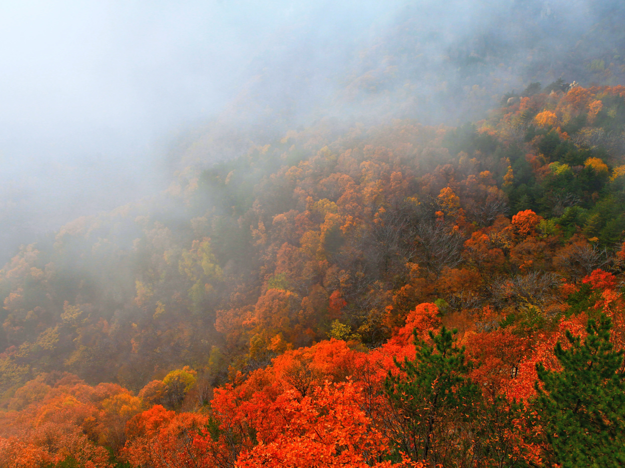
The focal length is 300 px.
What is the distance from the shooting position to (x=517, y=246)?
49.2m

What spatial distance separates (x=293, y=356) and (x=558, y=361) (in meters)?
27.9

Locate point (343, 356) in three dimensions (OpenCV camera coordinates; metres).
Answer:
(3.10, 12.30, 29.69)

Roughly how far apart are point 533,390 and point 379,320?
97.5 ft

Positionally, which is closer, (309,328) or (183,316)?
(309,328)

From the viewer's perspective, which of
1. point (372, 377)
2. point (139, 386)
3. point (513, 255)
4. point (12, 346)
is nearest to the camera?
point (372, 377)

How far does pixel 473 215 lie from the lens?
203 feet

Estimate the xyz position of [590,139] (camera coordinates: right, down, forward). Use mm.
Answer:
(61298, -20993, 67350)

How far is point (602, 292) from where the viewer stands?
29.2 metres

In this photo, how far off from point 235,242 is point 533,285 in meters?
61.7

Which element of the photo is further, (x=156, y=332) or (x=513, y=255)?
(x=156, y=332)

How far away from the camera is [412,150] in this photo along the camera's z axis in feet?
259

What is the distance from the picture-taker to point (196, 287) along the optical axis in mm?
73881

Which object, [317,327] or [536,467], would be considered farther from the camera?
[317,327]

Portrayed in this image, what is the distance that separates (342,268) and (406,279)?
40.8 feet

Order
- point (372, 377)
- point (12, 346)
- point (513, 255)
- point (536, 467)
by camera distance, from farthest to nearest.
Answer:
point (12, 346) → point (513, 255) → point (372, 377) → point (536, 467)

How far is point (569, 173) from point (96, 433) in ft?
275

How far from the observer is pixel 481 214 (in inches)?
2380

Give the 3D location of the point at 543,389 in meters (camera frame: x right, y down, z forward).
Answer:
(10.21, 6.93, 13.45)

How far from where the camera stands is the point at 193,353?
2567 inches

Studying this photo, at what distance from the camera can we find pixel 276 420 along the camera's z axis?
21.3 m

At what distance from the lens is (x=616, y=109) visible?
71.9 meters

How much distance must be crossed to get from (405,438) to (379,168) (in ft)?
220
